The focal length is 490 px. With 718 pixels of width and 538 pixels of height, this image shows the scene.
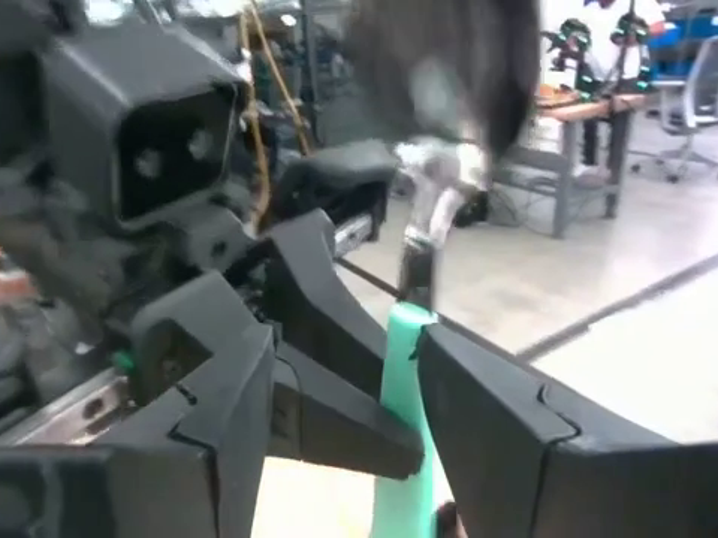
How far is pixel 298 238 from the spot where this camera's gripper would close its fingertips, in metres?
0.058

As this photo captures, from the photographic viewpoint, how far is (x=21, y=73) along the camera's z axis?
0.148 meters

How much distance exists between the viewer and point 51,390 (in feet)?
0.398

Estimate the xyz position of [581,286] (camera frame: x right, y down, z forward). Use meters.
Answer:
(1.212, 0.094, 2.800)

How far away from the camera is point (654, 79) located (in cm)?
357.9

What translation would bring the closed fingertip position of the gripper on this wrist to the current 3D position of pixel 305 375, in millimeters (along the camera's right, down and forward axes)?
(-13, 9, 15)

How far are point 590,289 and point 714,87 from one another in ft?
8.010

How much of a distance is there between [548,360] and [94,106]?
233.6 centimetres

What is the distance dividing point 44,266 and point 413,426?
12.2cm

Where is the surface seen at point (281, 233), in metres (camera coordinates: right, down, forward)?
(-0.025, -0.011, 0.155)

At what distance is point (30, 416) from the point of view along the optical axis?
0.377 feet

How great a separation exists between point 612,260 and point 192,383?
3350 millimetres

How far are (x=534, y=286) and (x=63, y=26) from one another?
113.99 inches

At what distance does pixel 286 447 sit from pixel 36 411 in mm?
66

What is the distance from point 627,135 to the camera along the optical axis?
355.9cm

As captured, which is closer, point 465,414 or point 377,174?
point 465,414

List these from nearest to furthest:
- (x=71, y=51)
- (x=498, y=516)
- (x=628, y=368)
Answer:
1. (x=498, y=516)
2. (x=71, y=51)
3. (x=628, y=368)

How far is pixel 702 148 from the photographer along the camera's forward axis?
4717 mm

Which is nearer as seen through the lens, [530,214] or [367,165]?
[367,165]

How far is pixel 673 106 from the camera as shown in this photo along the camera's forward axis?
400.0cm

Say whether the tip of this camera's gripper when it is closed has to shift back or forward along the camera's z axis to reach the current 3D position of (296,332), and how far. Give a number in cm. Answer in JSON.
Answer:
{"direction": "forward", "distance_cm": 4.6}

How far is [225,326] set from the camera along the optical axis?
0.127m

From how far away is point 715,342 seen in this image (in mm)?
2274

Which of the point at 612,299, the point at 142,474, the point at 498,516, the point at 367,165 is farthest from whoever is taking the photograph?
the point at 612,299

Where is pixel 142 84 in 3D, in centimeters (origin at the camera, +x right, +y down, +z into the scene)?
(-5.6, -4.8, 12.0)

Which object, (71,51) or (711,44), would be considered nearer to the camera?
(71,51)

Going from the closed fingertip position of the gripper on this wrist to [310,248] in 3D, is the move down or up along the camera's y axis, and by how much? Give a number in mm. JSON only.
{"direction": "up", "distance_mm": 25}
